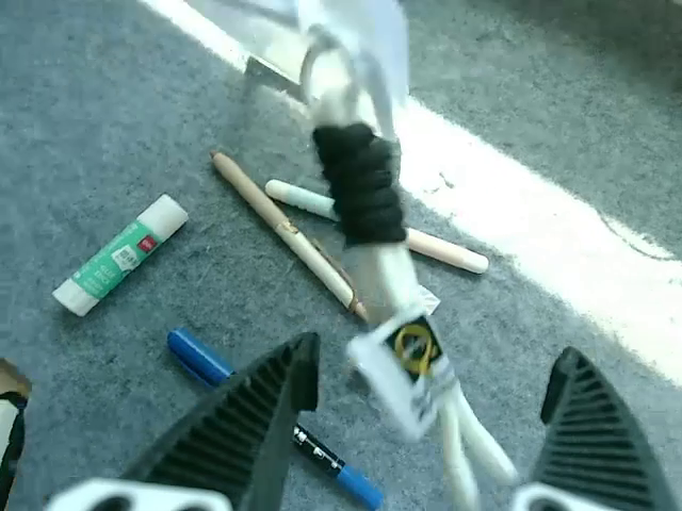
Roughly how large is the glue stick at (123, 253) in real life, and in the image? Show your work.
Actual size ~ 7.8 cm
Endpoints: (65, 306), (178, 204)
Apparent size = sqrt((178 - 65)**2 + (306 - 204)**2) = 152 px
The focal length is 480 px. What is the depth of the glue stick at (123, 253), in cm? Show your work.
Distance = focal length * actual size / apparent size = 480 * 7.8 / 152 = 24.6 cm
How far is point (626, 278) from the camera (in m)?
0.30
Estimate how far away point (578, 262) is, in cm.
30.2
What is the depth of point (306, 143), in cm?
31.6
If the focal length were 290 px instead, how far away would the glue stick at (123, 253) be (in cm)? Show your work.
Distance = focal length * actual size / apparent size = 290 * 7.8 / 152 = 14.9 cm
